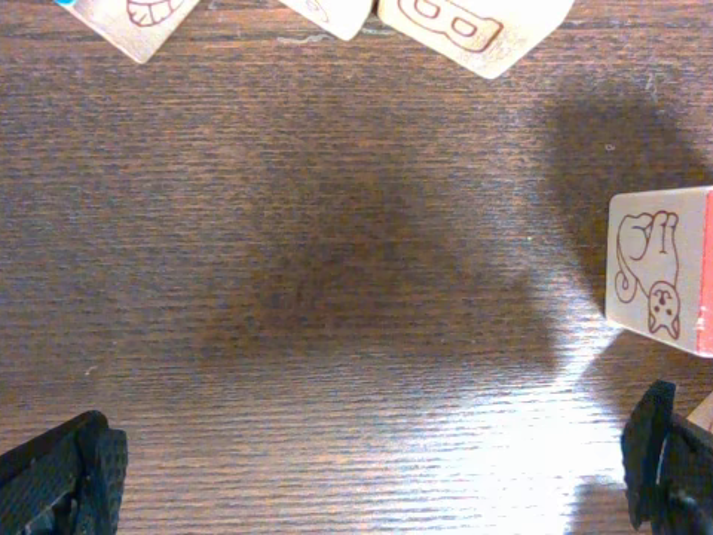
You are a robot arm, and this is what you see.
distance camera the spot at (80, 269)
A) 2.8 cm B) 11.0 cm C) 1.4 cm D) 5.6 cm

B)

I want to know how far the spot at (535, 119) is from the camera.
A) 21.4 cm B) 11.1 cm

B)

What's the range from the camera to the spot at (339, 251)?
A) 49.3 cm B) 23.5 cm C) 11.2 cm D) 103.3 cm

C)

